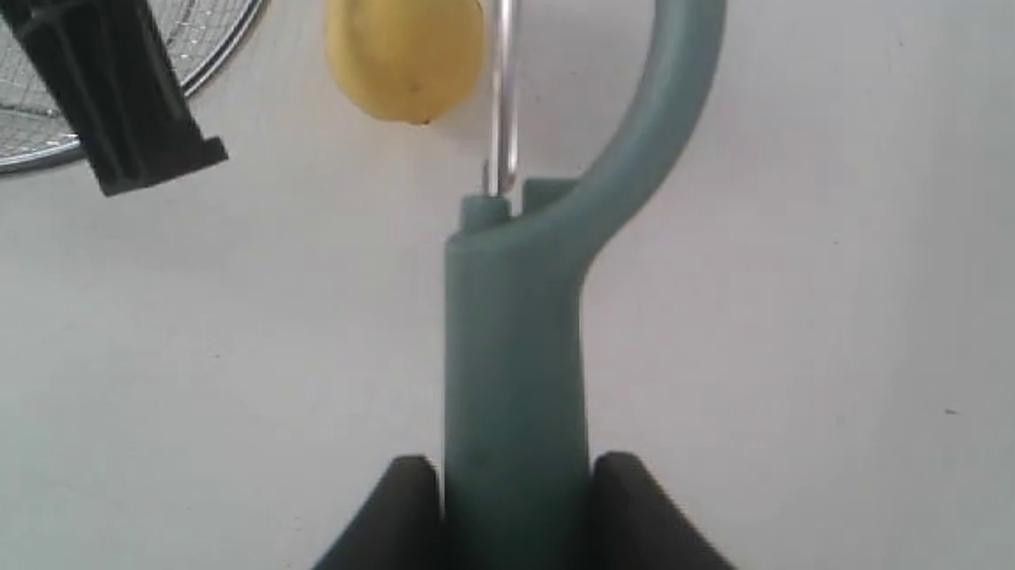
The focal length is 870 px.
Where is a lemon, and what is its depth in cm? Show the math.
Pixel: (402, 6)
Edge pixels: (326, 30), (482, 30)
Size in pixels = 482 − 326 = 156 px
Real size ≈ 5.3 cm
Distance = focal length × real size ÷ size in pixels = 870 × 5.3 ÷ 156 = 29.6 cm
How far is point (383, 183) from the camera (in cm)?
33.8
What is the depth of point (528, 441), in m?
0.103
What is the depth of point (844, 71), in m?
0.353
